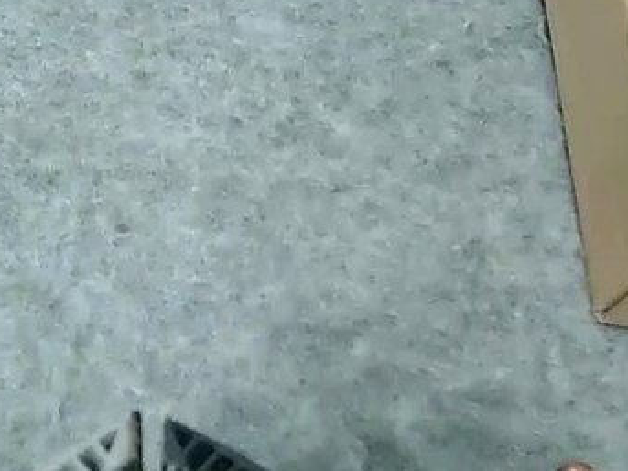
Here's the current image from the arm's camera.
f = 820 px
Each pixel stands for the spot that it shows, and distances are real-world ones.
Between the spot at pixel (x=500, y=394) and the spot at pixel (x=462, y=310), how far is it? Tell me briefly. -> Just about 2.3 cm.
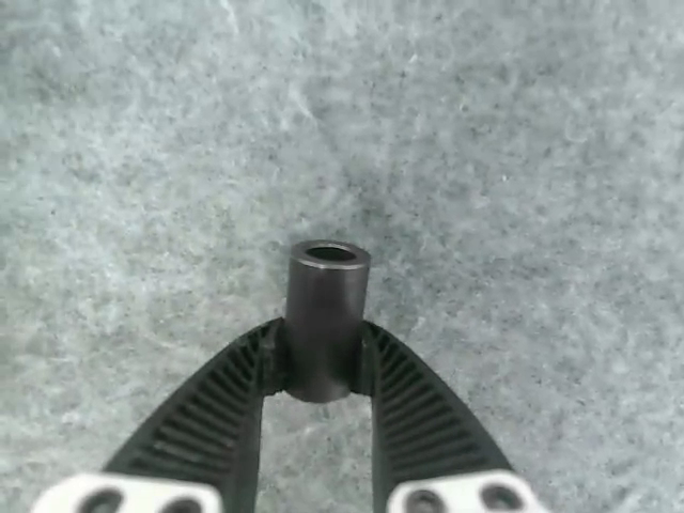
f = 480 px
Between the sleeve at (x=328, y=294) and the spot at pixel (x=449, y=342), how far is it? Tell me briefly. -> Just about 5.1 cm.
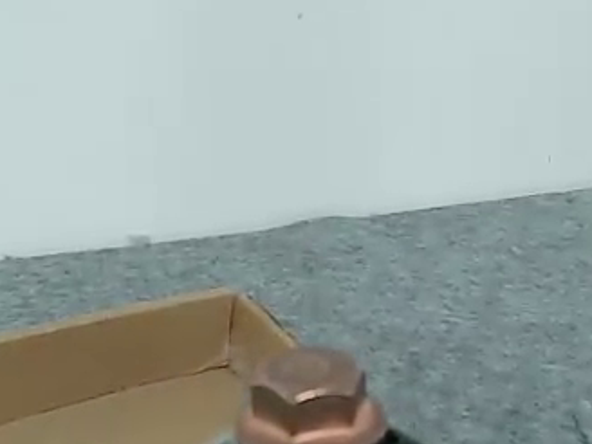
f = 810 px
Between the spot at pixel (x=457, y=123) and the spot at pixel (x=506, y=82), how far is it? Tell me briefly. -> Just about 4.9 cm.
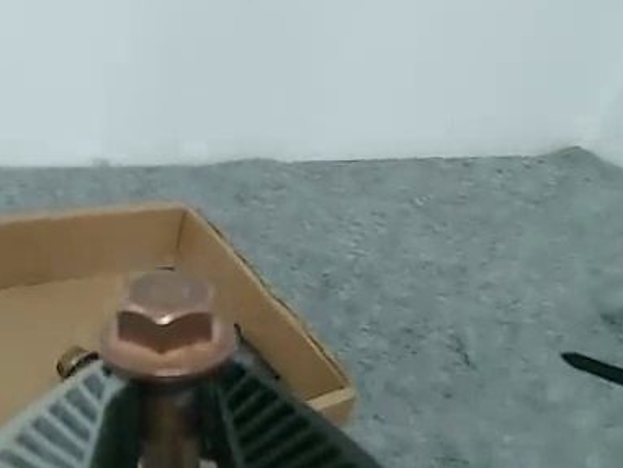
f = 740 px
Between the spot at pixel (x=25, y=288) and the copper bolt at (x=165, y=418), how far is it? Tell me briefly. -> Just about 28.5 cm.
